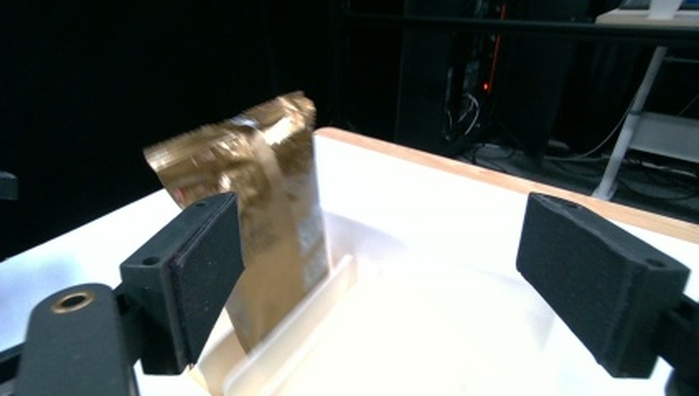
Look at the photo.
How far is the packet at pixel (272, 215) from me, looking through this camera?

7.7 in.

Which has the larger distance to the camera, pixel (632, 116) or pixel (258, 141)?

Pixel (632, 116).

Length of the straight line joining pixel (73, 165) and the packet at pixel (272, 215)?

42.2 in.

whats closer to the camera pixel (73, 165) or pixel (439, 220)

Pixel (439, 220).

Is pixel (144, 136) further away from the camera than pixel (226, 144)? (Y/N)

Y.

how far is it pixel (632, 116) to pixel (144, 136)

66.8 in.

